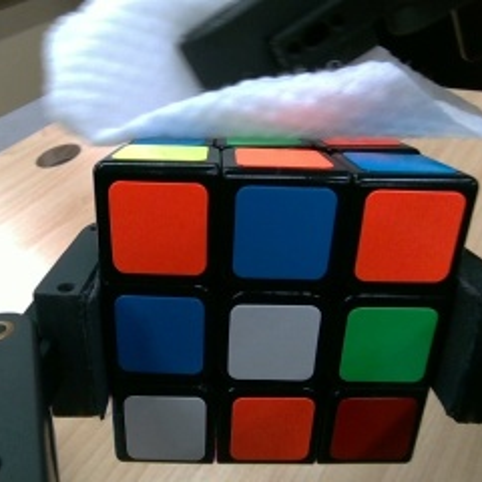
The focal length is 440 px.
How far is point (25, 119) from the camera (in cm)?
222.5
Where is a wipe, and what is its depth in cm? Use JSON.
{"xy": [330, 103], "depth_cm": 10.0}
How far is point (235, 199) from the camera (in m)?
0.071
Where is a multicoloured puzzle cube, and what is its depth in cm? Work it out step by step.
Position in the image: (282, 242)
Edge pixels: (103, 300), (450, 300)
Apparent size = 450 − 103 = 347 px
True size ≈ 6.1 cm
Distance from the camera = focal length × true size ÷ apparent size = 440 × 6.1 ÷ 347 = 7.7 cm
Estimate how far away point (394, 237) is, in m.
0.072
